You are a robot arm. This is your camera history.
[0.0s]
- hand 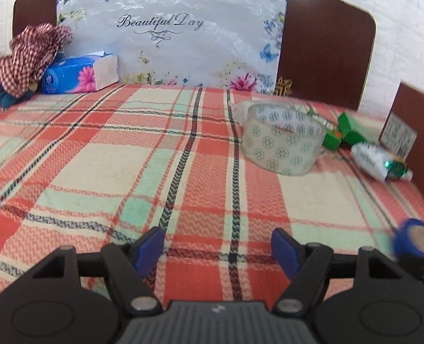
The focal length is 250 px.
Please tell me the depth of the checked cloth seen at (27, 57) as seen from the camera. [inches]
12 inches
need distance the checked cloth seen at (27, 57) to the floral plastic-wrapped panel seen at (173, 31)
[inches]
11 inches
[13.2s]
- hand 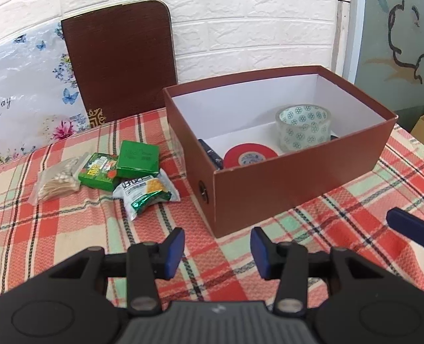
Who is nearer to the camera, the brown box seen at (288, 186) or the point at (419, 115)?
the brown box seen at (288, 186)
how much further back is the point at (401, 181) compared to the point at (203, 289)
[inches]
3 inches
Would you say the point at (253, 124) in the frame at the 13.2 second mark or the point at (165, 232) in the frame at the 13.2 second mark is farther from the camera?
the point at (253, 124) in the frame at the 13.2 second mark
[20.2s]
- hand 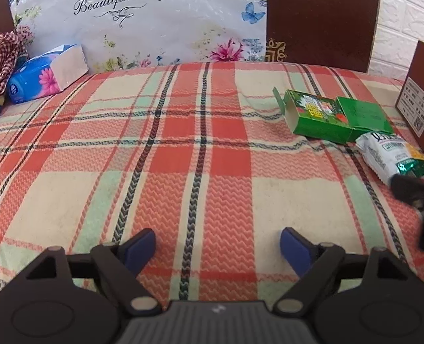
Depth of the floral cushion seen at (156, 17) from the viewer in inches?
13 inches
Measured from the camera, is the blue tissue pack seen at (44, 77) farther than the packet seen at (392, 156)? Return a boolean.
true
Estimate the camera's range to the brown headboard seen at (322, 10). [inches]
12 inches
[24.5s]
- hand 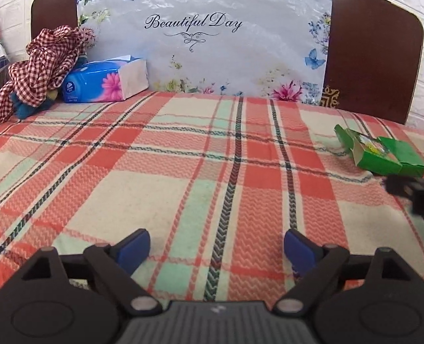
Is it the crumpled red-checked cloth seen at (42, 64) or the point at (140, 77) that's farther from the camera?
the point at (140, 77)
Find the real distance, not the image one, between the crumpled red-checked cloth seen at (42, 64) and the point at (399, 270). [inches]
18 inches
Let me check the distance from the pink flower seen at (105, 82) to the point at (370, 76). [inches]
18 inches
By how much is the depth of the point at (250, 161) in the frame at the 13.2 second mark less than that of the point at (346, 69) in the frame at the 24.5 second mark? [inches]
2 inches
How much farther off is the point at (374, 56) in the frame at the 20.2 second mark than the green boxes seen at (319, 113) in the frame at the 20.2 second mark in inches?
6 inches
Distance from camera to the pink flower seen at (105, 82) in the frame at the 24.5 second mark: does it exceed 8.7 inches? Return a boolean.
true
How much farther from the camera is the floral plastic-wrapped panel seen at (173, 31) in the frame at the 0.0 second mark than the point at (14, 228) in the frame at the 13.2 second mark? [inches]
5 inches
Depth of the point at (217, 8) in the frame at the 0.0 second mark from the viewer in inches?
15 inches
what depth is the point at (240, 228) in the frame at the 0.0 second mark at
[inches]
7 inches
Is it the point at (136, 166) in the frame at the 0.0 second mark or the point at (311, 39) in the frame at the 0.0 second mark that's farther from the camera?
the point at (311, 39) in the frame at the 0.0 second mark
